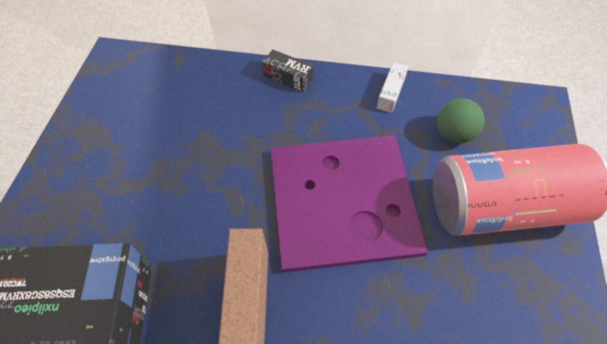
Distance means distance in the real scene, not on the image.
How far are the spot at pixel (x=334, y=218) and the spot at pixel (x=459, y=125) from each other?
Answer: 0.144 meters.
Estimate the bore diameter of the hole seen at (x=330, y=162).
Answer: 0.017 meters.
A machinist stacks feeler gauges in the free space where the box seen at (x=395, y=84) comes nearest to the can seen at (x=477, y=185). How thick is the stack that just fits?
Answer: 0.087 meters.
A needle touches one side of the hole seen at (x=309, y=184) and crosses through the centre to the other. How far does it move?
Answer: 0.010 meters.
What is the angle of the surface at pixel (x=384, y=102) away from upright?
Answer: 1°.
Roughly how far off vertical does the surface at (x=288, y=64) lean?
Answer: 90°.
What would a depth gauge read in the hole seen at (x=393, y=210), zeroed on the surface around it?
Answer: 0.007 meters.
